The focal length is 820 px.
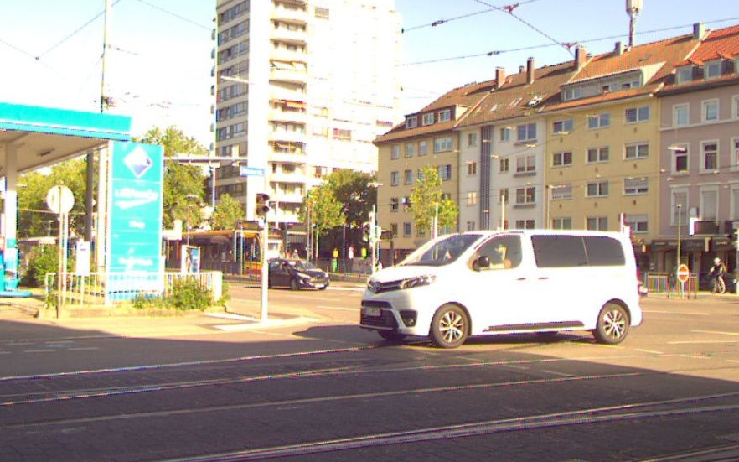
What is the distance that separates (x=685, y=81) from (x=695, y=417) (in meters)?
62.5

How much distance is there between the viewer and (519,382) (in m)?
9.07

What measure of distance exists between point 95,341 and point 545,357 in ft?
22.0

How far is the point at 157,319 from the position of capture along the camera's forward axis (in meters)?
16.6

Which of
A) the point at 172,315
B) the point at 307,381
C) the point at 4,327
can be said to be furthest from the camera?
the point at 172,315

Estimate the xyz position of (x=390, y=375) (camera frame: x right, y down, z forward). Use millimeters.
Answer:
(209, 1549, 9320)

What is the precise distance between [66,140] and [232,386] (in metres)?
19.6

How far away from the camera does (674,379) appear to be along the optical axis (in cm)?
987

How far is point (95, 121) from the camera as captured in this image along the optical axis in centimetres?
2293

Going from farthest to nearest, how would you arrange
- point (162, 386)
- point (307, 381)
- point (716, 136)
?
point (716, 136)
point (307, 381)
point (162, 386)

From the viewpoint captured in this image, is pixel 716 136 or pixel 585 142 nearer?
pixel 716 136

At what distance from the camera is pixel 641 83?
224 ft

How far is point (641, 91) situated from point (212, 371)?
64.6m

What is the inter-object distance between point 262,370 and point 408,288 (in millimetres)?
4557

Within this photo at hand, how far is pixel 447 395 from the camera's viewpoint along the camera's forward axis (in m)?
8.03

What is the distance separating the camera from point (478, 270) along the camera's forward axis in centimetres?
1355

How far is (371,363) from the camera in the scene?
1047 cm

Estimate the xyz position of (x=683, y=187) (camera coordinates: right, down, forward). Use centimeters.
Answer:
(2292, -308, 6577)

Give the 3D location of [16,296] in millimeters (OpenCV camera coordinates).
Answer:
(-9788, 1746, 21685)

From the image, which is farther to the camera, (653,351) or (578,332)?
(578,332)

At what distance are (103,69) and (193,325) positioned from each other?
1865 cm

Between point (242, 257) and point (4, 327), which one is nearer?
point (4, 327)

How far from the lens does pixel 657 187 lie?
221 ft
